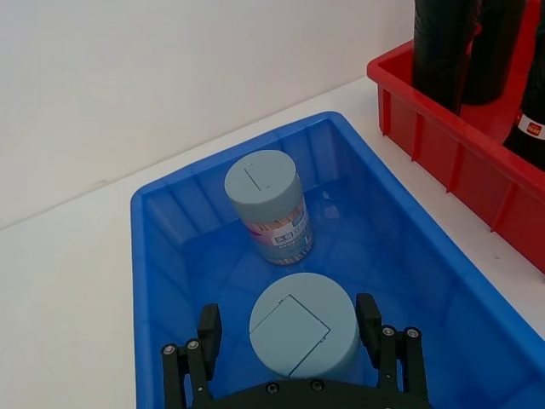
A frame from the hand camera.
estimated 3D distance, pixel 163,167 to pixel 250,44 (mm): 163
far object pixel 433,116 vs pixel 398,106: pixel 398,106
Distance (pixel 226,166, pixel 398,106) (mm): 158
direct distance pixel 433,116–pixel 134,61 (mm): 267
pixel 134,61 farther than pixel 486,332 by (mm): 160
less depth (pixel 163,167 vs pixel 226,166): pixel 226,166
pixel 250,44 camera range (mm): 342
